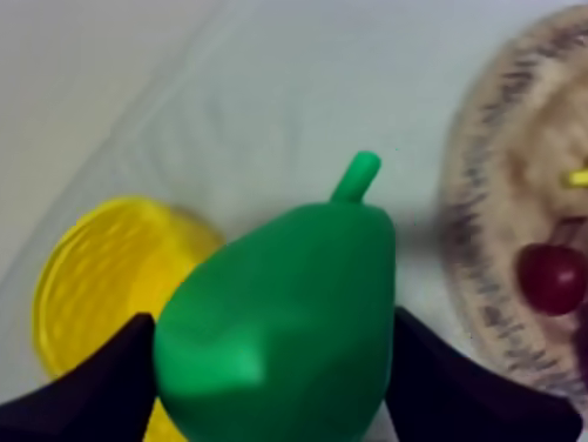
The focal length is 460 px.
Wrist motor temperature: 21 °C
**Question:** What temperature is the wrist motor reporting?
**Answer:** 21 °C

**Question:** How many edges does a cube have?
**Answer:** A cube has 12 edges.

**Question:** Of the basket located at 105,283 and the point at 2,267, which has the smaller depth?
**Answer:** The basket located at 105,283.

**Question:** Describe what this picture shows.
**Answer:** A gripper's dark fingers are around a green toy pear, above a pale surface with a yellow container and a patterned plate holding a dark red round item.

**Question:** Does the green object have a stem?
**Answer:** Yes, it does.

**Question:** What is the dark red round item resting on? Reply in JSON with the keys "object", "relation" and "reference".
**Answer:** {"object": "dark red round item", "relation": "on", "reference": "patterned plate"}

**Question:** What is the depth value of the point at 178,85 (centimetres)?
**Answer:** 43.1 cm.

